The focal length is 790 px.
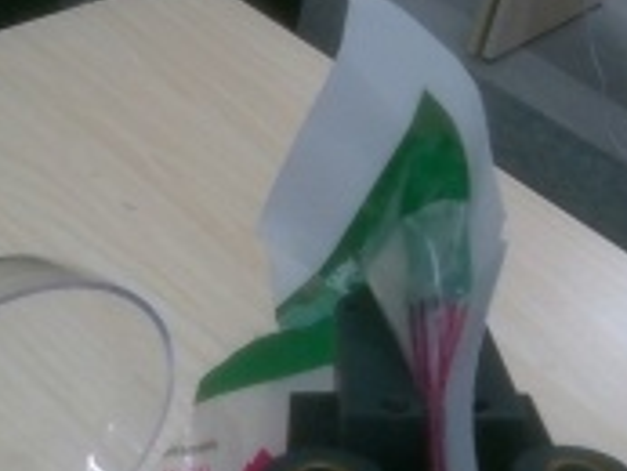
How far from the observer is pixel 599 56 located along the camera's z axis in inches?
76.28

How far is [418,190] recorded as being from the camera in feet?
0.35

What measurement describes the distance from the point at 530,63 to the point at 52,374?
1700 mm

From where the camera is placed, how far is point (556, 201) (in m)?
1.52

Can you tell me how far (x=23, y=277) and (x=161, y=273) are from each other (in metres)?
0.24

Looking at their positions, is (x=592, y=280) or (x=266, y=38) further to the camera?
(x=266, y=38)

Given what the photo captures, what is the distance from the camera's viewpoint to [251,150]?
480 mm

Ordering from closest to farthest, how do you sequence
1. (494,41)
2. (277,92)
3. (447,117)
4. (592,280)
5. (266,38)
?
(447,117) < (592,280) < (277,92) < (266,38) < (494,41)

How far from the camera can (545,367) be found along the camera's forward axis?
39.4 centimetres

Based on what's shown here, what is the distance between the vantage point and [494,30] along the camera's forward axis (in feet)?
5.88

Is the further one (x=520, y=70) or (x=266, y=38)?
(x=520, y=70)

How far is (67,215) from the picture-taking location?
0.42 meters

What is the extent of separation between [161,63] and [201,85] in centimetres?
3.4

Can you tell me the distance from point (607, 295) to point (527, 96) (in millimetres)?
1399

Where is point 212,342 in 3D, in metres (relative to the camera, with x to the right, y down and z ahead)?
(-0.048, 0.052, 0.375)

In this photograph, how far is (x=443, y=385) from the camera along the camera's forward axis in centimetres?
8.3

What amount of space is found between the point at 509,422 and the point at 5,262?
12.3 cm

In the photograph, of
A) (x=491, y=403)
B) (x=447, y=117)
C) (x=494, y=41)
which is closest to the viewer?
(x=491, y=403)

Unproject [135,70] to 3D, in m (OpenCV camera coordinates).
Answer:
(-0.114, -0.106, 0.520)

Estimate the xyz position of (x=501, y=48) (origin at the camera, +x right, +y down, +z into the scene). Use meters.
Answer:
(0.439, -0.431, 1.861)

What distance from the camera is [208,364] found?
367mm

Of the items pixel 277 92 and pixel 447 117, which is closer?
pixel 447 117

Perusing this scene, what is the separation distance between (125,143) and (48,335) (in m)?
0.14
